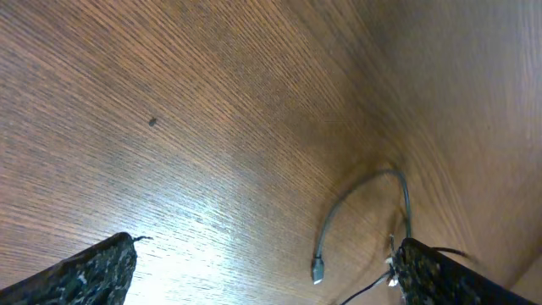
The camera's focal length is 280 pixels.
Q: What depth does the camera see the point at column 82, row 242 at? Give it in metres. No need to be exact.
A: 0.15 metres.
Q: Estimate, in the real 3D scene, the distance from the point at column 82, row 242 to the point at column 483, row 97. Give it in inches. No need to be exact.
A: 14 inches.
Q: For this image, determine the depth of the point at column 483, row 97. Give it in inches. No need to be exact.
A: 11 inches.
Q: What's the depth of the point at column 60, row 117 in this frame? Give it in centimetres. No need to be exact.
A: 12 centimetres.
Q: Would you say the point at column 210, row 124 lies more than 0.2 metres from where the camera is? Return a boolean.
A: False
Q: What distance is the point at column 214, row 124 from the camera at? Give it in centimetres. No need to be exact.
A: 16 centimetres.
